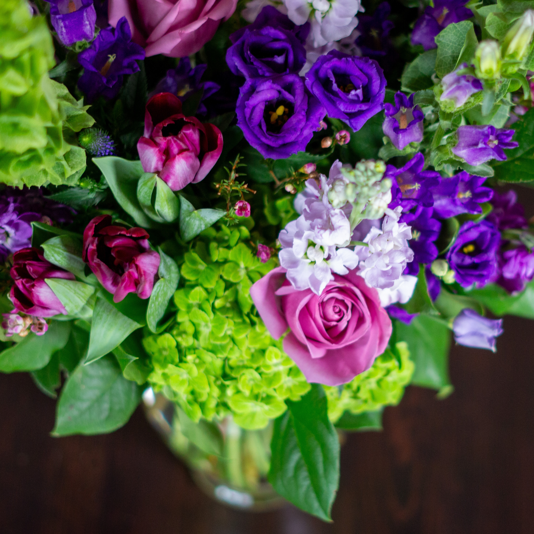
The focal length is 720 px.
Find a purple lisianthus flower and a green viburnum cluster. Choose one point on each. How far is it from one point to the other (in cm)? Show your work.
Purple lisianthus flower: at (278, 115), depth ~ 42.3 cm
Green viburnum cluster: at (223, 338), depth ~ 43.9 cm
Gap across the image ~ 13.7 cm
Depth gap = 43.9 - 42.3 = 1.6 cm
Distance = sqrt(gap across the image**2 + depth gap**2) = sqrt(13.7**2 + 1.6**2) = 13.8 cm
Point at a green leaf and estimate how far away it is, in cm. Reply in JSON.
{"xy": [306, 455], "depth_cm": 50.2}
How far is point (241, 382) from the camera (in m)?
0.45
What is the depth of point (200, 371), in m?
0.45
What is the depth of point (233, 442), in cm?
65.6
